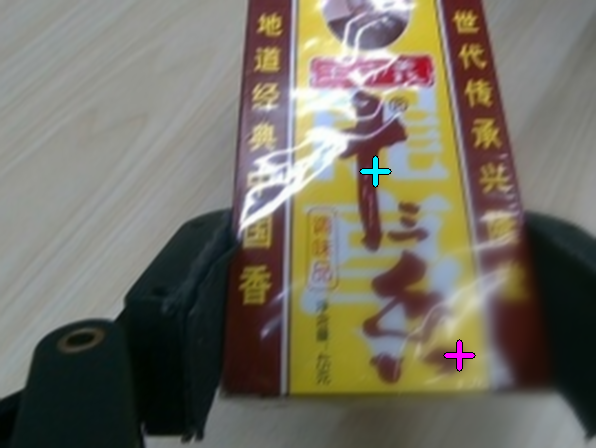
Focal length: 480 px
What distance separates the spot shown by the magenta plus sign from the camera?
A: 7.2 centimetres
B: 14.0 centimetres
A: 7.2 centimetres
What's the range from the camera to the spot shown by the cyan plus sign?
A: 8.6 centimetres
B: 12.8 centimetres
A: 8.6 centimetres
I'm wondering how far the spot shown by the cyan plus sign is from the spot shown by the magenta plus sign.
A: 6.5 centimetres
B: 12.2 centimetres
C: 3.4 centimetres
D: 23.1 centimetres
C: 3.4 centimetres
